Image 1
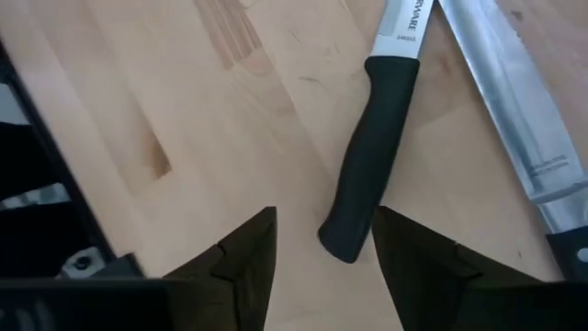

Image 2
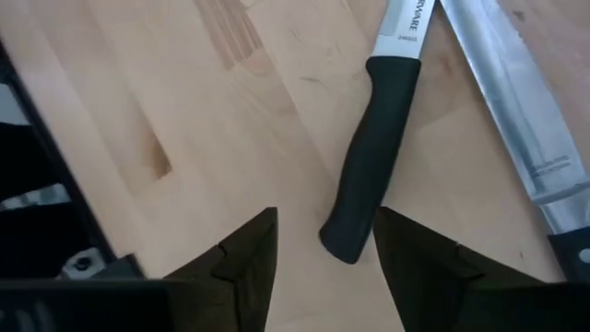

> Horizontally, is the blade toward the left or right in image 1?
right
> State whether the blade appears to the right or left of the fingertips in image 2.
right
